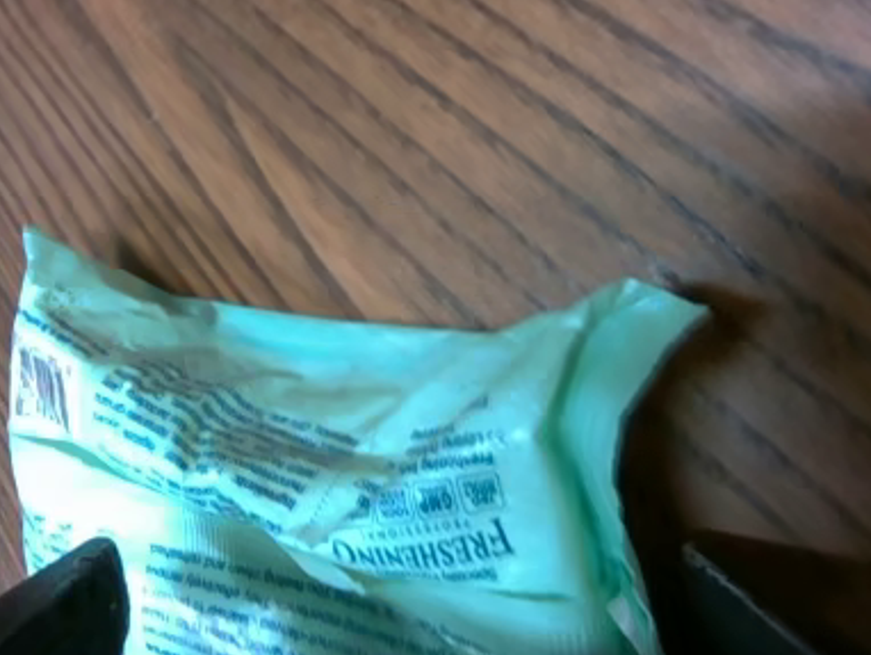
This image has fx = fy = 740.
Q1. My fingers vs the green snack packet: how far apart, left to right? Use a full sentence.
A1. Measured left/right from the fingertips, the green snack packet sits 0.6 centimeters to the left.

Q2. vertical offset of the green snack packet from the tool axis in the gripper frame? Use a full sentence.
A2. On the wrist cam picture, the green snack packet is away from where the fingers aim, vertically, by 1.5 centimeters up.

